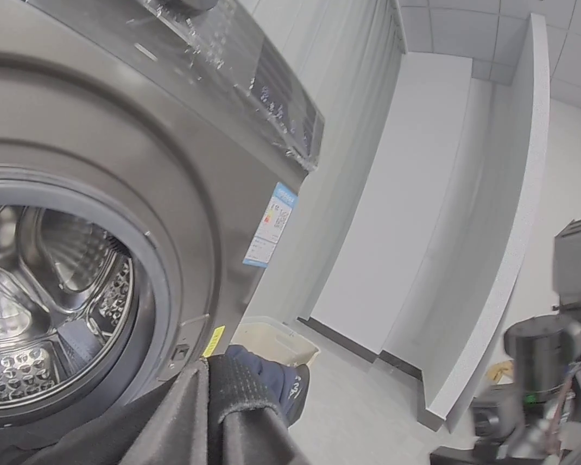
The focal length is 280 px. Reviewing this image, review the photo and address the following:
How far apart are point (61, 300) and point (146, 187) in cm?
43.0

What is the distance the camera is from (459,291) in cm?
224.5

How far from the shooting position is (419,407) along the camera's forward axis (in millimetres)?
1726

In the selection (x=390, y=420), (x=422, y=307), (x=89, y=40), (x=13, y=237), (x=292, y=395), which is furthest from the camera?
(x=422, y=307)

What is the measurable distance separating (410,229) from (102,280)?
94.29 inches

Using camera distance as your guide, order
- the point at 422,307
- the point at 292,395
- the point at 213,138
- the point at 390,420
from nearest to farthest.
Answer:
the point at 213,138
the point at 292,395
the point at 390,420
the point at 422,307

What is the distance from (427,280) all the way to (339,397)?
4.555 ft

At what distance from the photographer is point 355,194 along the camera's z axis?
2441 millimetres

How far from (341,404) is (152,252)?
5.008ft

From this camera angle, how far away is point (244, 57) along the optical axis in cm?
23.5

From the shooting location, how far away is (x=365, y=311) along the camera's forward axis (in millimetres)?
2425

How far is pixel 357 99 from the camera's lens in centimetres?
186.7

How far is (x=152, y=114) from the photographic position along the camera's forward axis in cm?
18.2

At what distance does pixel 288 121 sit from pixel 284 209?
125 mm

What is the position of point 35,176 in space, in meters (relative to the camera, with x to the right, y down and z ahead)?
(-0.159, -0.035, 0.128)

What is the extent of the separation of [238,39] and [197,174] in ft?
0.434

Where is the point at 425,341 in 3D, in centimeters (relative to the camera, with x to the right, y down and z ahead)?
(120.8, 93.4, 237.3)

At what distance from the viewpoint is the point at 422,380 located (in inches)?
91.52

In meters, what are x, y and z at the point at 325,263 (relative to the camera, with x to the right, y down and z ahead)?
(0.288, 0.248, 2.349)

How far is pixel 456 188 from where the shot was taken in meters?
2.445

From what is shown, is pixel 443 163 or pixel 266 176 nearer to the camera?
pixel 266 176

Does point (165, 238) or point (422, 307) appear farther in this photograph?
point (422, 307)

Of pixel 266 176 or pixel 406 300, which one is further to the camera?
pixel 406 300
